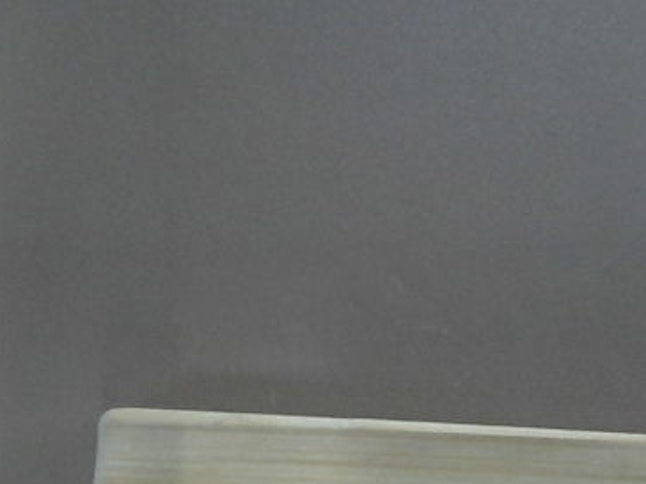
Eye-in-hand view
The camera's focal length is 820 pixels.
The spot at <290, 417> has a depth from the camera of 217 millimetres.
The spot at <574, 369> sits 228 millimetres from the camera.
Seen from the camera, the spot at <190, 41> lies at a depth of 257 millimetres.
The 3D distance between the spot at <290, 417> and the spot at <462, 398> comes to 50 millimetres.
The z-distance from the camera to the spot at <80, 112> is 256 millimetres.
The z-distance from the camera to the spot at <302, 311> is 239 millimetres.
The real-world distance between the spot at <80, 112> and the spot at <190, 41> is approximately 40 millimetres.
